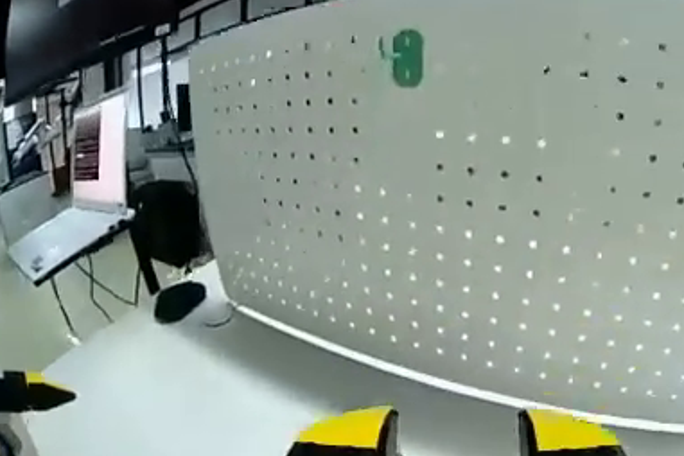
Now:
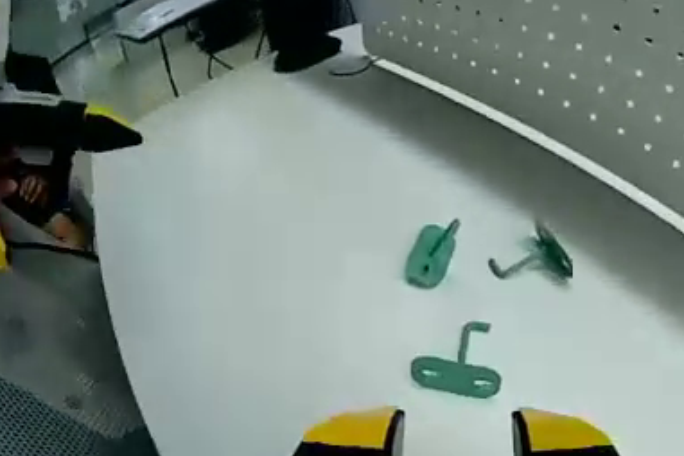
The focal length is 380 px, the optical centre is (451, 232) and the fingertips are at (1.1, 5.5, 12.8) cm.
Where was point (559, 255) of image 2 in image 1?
out of view
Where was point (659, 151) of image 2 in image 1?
[501, 346]
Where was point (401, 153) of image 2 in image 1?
[276, 401]
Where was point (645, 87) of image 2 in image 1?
[474, 298]
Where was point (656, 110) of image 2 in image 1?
[488, 314]
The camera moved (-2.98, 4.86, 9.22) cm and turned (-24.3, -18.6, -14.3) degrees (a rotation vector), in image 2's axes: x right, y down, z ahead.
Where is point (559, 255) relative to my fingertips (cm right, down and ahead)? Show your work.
In image 1: out of view, so can't triangulate
Depth ≈ 22.9 cm
Right of the camera ≈ 6.7 cm
Down from the camera ≈ 1.4 cm
Offset = (right, down, depth) − fingertips = (6.7, 1.4, 22.9) − (1.1, 5.5, 12.8) = (5.6, -4.1, 10.1) cm
Would the fingertips close on that exact spot? no
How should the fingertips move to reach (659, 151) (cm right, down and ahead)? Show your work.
In image 1: (501, 346)
Lens distortion: too large to triangulate
Depth ≈ 25.1 cm
Right of the camera ≈ 15.7 cm
Down from the camera ≈ -6.1 cm
Offset = (right, down, depth) − fingertips = (15.7, -6.1, 25.1) − (1.1, 5.5, 12.8) = (14.6, -11.6, 12.3) cm
Would the fingertips close on that exact spot? no
